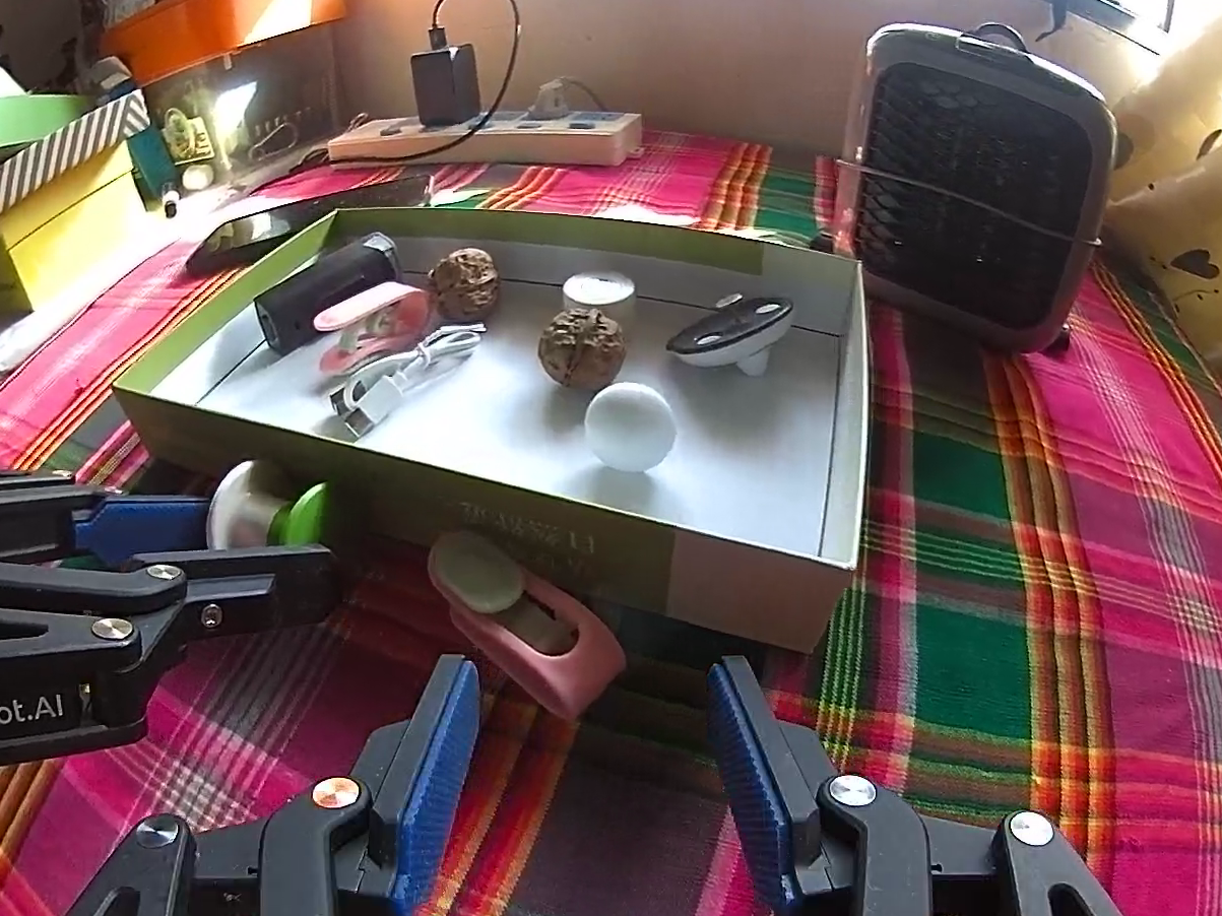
Operator: Were the two exactly the same model, which would appear bigger in this gripper's view, the pink clip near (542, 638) or the walnut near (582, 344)?
A. the walnut
B. the pink clip
Robot: B
Operator: A list sorted from nearest to farthest from the camera puts the pink clip before the walnut. Is that order correct or wrong?
A. wrong
B. correct
Robot: B
